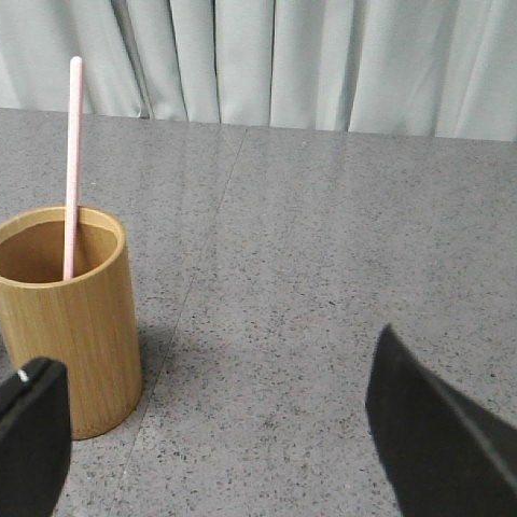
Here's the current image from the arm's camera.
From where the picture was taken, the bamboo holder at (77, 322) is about eleven inches away.
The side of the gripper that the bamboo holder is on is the left.
